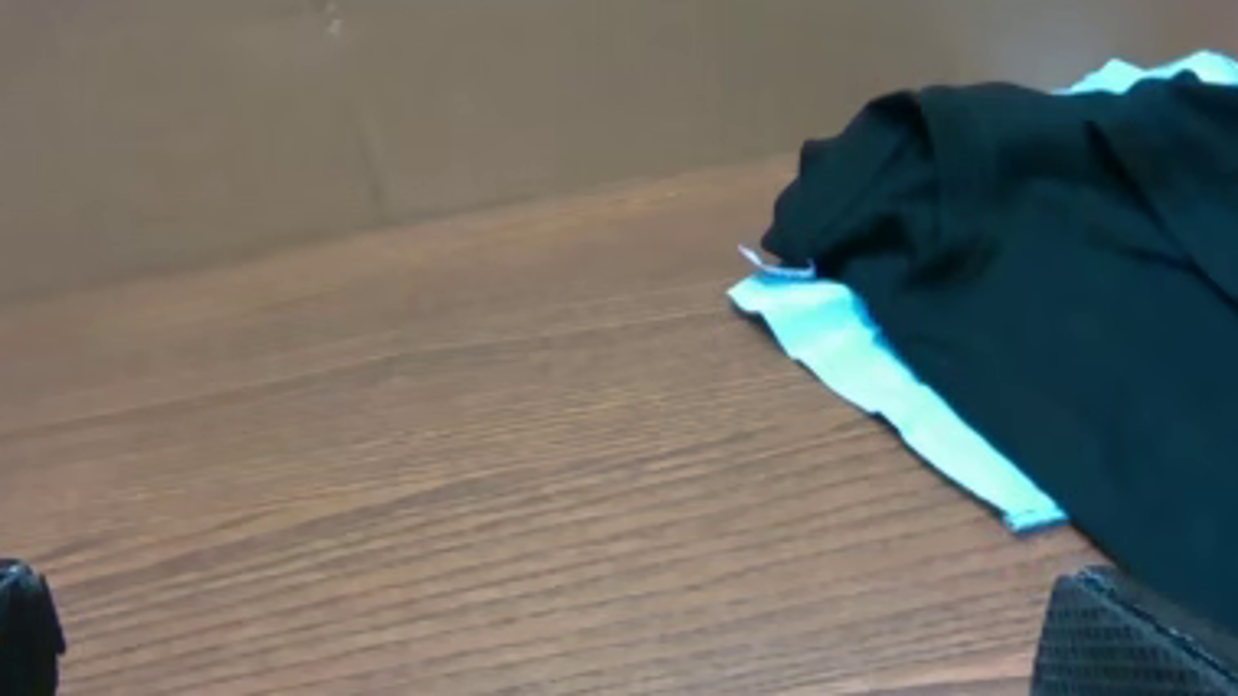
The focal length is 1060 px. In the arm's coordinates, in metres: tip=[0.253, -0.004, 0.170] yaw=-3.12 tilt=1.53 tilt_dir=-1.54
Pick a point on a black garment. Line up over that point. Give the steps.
Black garment: pixel (1220, 285)
Spot straight below the gripper: below the image
Error right in the image ≈ 0.211 m
Error up in the image ≈ 0.255 m
Image right, in the arm's axes = (cos(yaw), sin(yaw)) = (cos(-3.12), sin(-3.12)) = (-1.000, -0.022)
Image up, in the arm's axes = (-sin(yaw), cos(yaw)) = (0.022, -1.000)
Move = error right × image right + error up × image up = 0.211 × (-1.000, -0.022) + 0.255 × (0.022, -1.000) = (-0.205, -0.260) m
New position = tip + move = (0.253, -0.004) + (-0.205, -0.260) = (0.048, -0.264) m
Distance to move = √((-0.205)² + (-0.260)²) = 0.331 m
Already lined up (within 0.02 m)? 0.331 ≥ 0.02, so no
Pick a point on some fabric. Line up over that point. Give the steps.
Fabric: pixel (811, 315)
Spot straight below the gripper: below the image
Error right in the image ≈ 0.078 m
Error up in the image ≈ 0.316 m
Image right, in the arm's axes = (cos(yaw), sin(yaw)) = (cos(-3.12), sin(-3.12)) = (-1.000, -0.022)
Image up, in the arm's axes = (-sin(yaw), cos(yaw)) = (0.022, -1.000)
Move = error right × image right + error up × image up = 0.078 × (-1.000, -0.022) + 0.316 × (0.022, -1.000) = (-0.071, -0.318) m
New position = tip + move = (0.253, -0.004) + (-0.071, -0.318) = (0.182, -0.322) m
Distance to move = √((-0.071)² + (-0.318)²) = 0.326 m
Already lined up (within 0.02 m)? 0.326 ≥ 0.02, so no
